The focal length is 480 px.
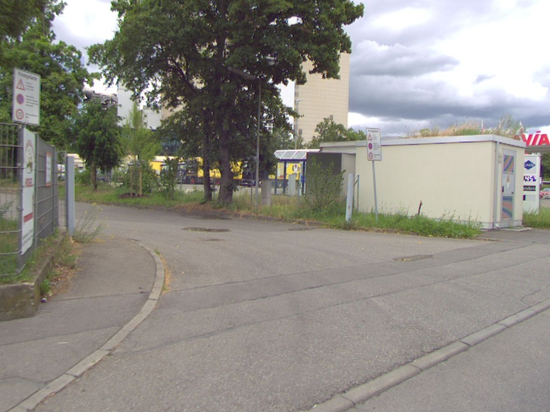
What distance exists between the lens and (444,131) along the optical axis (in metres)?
17.0

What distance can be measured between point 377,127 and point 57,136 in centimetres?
2281

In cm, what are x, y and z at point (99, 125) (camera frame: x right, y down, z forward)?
(-976, -428, 2584)

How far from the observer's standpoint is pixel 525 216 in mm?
17669

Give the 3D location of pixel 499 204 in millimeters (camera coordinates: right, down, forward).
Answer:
(6817, -77, 15796)

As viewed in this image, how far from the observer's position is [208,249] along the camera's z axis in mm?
9209

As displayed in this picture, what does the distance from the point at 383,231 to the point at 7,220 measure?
10.3 meters

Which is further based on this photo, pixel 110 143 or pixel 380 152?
pixel 110 143

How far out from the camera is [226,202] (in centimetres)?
1997

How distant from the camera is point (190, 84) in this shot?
72.7 ft

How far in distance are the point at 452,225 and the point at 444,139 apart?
413 cm

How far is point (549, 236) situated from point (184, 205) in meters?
13.2

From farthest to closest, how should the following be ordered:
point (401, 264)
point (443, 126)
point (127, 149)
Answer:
point (127, 149) > point (443, 126) > point (401, 264)

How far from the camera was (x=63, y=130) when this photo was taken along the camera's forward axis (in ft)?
85.7

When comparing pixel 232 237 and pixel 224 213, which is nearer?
pixel 232 237

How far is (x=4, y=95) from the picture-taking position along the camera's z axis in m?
33.4

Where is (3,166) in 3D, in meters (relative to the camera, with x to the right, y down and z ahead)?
(-2.54, -0.36, 4.27)

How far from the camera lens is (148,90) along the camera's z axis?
879 inches

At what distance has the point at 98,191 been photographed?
26654 mm

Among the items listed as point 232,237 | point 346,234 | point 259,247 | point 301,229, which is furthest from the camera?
point 301,229

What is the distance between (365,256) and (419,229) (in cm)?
549

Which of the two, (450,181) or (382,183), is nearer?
(450,181)

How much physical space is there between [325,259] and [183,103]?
1364cm
